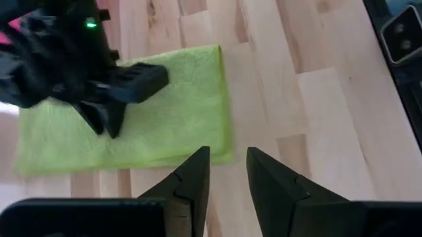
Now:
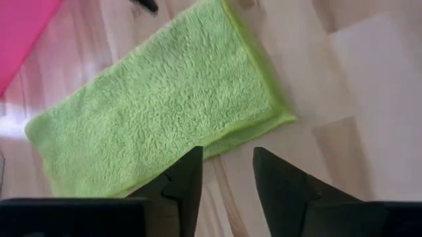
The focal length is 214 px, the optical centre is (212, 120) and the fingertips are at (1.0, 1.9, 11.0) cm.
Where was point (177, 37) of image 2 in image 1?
[175, 65]
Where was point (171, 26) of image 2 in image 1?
[173, 56]
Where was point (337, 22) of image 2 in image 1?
[304, 68]
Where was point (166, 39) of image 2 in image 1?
[168, 63]
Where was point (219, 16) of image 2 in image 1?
[211, 64]
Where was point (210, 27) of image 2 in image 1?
[201, 69]
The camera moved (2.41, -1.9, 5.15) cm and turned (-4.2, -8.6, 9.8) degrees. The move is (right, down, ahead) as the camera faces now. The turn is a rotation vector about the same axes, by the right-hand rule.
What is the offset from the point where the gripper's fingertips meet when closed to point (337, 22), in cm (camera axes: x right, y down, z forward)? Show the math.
In image 1: (304, 68)
Lens distortion: small
With the camera's turn undone = (304, 68) rotated by (4.2, 8.6, -9.8) degrees = (335, 27)
Shift in y = 27 − 22 = 5 px, too small to triangulate
Depth by eye ≈ 17.7 cm
Right of the camera = (x − centre x) × depth ÷ focal length = (337 − 212) × 17.7 ÷ 214 = 10.3 cm
Down from the camera = (y − centre y) × depth ÷ focal length = (22 − 120) × 17.7 ÷ 214 = -8.1 cm
From the fingertips = (right, down, depth) − fingertips = (10.3, -8.1, 17.7) − (1.0, 1.9, 11.0) = (9.3, -10.0, 6.7) cm
Between the fingers? no
